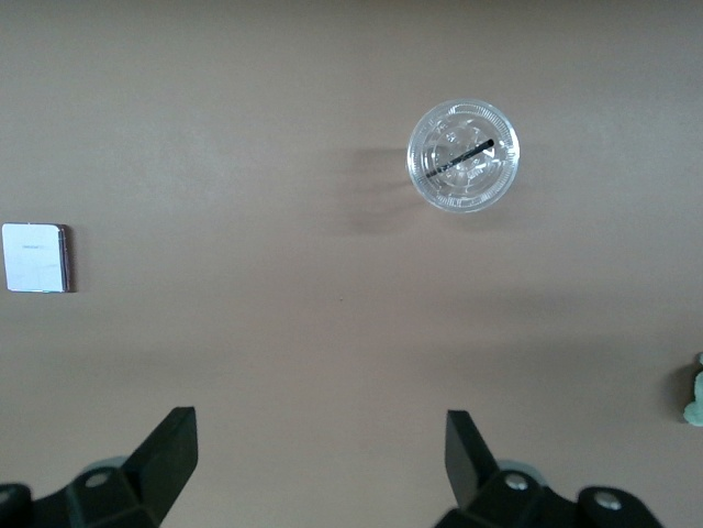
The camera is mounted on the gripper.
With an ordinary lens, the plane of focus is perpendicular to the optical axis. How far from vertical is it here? 82 degrees
